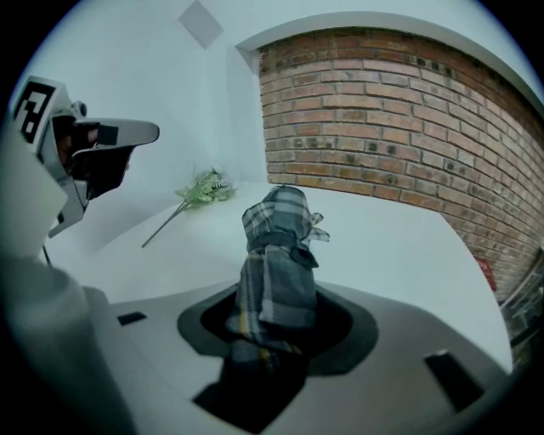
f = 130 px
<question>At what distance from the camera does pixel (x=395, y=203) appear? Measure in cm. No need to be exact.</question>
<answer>29 centimetres</answer>
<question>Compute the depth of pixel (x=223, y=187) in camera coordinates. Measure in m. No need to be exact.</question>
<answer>0.35 metres</answer>
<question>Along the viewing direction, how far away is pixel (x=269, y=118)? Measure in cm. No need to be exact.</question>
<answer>55 centimetres</answer>
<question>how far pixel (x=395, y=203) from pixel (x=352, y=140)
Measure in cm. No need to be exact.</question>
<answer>31 centimetres</answer>
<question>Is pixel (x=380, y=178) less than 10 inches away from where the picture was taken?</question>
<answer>no</answer>
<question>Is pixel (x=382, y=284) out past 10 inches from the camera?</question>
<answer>no</answer>
